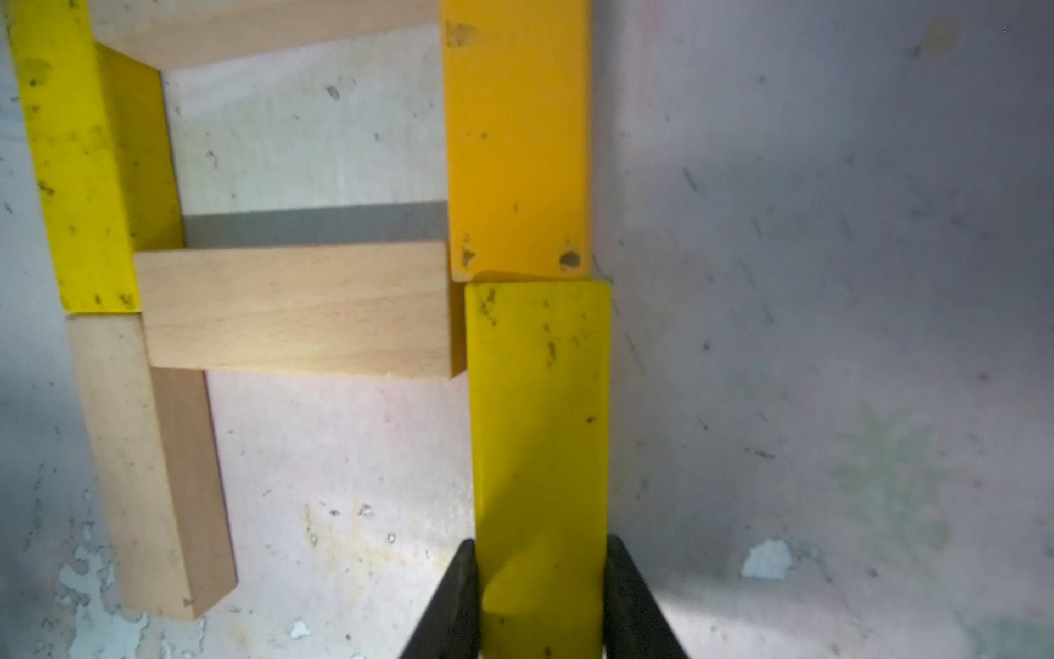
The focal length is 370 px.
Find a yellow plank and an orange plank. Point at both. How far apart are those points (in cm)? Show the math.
Yellow plank: at (539, 412), depth: about 7.6 cm
Orange plank: at (517, 130), depth: about 7.4 cm
Difference across the image: about 5.3 cm
Depth difference = 7.6 - 7.4 = 0.2 cm
Total distance = sqrt(difference across the image^2 + depth difference^2) = sqrt(5.3^2 + 0.2^2) = 5.3 cm
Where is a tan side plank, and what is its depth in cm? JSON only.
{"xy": [149, 468], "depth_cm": 11.1}
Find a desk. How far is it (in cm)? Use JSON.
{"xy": [799, 286], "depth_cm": 8.1}
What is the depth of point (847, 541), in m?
0.086
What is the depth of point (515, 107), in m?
0.073
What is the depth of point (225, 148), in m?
0.105
